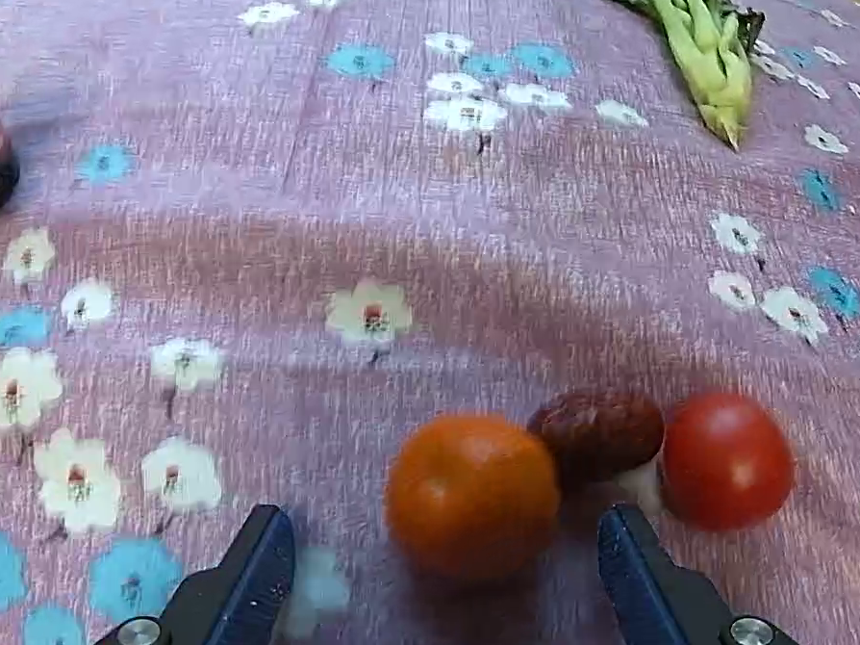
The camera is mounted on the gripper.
> width of the orange, in meters? Return JSON.
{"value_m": 0.033}
> camera to the orange distance pls
Answer in meters. Return JSON.
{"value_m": 0.105}
> I'd like to know the distance between the orange seen at (471,493) and the red tomato seen at (727,467). Answer in meters. Return JSON.
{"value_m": 0.055}
